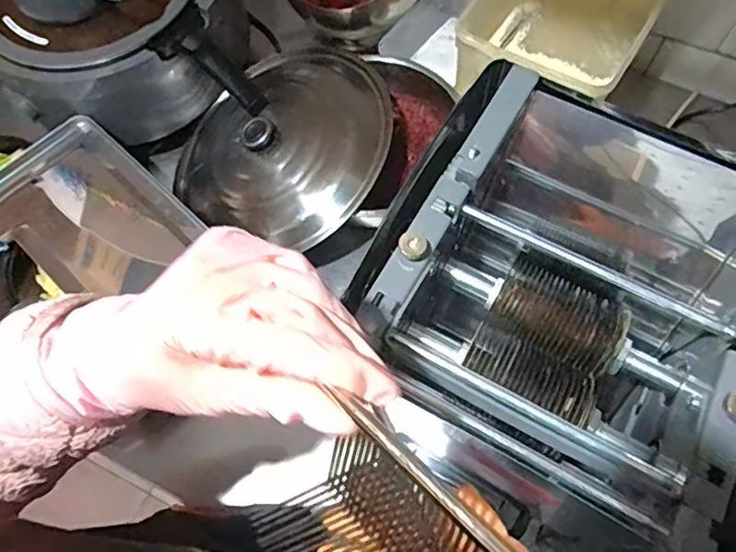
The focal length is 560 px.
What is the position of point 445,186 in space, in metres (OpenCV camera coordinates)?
(0.057, -0.066, 0.414)

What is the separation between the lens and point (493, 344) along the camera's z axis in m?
0.412

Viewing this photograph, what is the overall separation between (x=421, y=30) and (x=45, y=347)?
0.736 m

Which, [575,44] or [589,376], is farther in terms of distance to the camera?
[575,44]

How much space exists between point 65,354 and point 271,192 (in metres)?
0.426

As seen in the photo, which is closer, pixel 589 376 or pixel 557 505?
pixel 589 376

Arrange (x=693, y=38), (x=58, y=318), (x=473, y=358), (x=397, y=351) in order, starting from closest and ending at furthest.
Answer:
(x=58, y=318) → (x=397, y=351) → (x=473, y=358) → (x=693, y=38)

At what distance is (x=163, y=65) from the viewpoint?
66.7 centimetres

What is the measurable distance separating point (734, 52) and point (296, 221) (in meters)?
0.654

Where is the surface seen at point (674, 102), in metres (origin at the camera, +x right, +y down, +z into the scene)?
(0.456, -0.259, 0.835)

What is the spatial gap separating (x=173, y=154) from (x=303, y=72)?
221 mm

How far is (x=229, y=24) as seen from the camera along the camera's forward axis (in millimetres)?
718

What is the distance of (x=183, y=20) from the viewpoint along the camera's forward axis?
2.189ft

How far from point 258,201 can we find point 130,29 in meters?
0.244

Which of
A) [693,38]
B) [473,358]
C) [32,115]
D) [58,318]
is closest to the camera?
[58,318]

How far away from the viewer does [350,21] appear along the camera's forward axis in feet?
2.544

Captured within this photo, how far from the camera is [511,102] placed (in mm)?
430

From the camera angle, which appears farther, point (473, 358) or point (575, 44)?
point (575, 44)

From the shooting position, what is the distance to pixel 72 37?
0.655 metres

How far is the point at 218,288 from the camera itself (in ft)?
0.747

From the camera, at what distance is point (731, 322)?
1.216 ft

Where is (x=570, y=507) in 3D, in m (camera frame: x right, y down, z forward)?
(0.201, 0.229, 0.556)

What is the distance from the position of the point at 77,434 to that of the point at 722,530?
0.350 m
